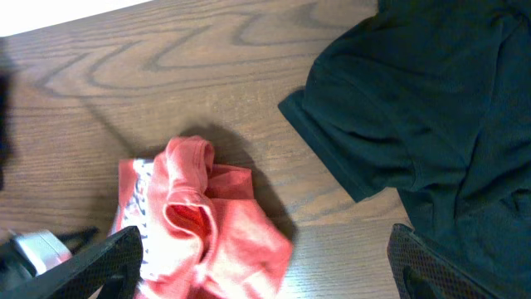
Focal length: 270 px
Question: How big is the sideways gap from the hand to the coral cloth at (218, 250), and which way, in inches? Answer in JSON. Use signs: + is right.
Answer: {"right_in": -1.9}

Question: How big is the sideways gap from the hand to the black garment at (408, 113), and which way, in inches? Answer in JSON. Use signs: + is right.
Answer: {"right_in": 6.4}

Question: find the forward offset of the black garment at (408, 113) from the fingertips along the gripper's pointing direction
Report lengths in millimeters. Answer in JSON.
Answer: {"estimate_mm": 222}

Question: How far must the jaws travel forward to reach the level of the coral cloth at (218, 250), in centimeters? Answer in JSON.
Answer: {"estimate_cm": 14.6}

